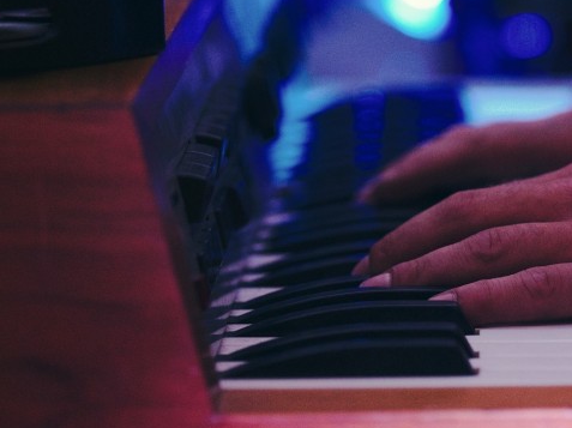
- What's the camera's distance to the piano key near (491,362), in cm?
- 53.2 cm
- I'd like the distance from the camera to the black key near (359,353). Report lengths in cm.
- 52.7 cm
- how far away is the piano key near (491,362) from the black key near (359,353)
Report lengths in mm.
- 49 mm
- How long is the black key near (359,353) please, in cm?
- 9.1 cm
